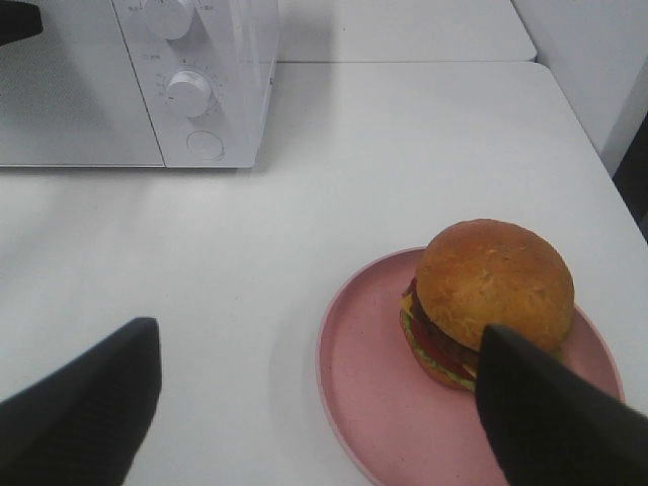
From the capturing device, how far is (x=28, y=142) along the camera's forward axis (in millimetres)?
496

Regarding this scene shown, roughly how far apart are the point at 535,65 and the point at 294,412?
1.715ft

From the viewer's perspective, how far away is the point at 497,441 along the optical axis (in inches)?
4.27

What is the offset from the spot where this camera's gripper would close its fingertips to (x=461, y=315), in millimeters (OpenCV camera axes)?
(76, 14, 183)

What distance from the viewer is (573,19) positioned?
0.587m

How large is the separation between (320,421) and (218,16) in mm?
316

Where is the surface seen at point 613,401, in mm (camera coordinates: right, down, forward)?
(47, 29, 83)

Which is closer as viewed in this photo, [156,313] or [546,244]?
[546,244]

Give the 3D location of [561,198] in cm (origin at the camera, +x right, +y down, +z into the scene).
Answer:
(22.3, -2.5, 48.0)

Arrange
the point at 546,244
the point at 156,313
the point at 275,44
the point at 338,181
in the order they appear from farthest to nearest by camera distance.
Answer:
the point at 275,44 → the point at 338,181 → the point at 156,313 → the point at 546,244

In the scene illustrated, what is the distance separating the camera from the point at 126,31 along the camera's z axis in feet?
1.363

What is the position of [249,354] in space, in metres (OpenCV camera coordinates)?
(-0.056, 0.096, 0.377)

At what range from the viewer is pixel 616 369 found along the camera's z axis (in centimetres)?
33.5

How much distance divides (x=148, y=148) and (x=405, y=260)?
27.9 centimetres

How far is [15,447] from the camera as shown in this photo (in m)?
0.070

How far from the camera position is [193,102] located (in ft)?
1.470

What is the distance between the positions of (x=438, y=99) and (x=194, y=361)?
40.5cm

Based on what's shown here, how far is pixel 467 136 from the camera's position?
1.802 ft

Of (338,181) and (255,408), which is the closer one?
(255,408)

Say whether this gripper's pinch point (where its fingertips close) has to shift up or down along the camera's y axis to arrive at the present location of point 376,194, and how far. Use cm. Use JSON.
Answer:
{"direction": "up", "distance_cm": 6.9}

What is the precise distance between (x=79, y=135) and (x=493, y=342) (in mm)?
484

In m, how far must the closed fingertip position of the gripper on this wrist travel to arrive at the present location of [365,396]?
0.239

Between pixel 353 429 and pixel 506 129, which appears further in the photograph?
pixel 506 129

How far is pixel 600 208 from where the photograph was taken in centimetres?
47.1

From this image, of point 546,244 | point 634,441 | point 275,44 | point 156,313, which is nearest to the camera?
point 634,441

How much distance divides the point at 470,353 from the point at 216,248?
0.239 meters

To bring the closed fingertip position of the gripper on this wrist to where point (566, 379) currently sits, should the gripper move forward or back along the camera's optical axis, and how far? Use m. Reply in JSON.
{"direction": "back", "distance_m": 0.025}
